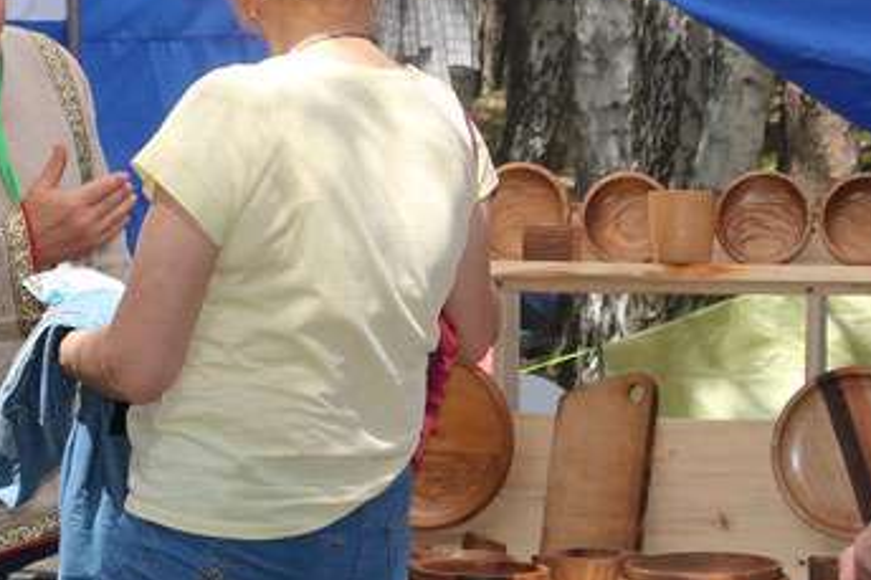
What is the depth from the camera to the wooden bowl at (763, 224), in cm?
460.9
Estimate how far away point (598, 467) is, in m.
3.822
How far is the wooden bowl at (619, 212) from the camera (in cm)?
473.8
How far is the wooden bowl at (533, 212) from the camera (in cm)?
473.0
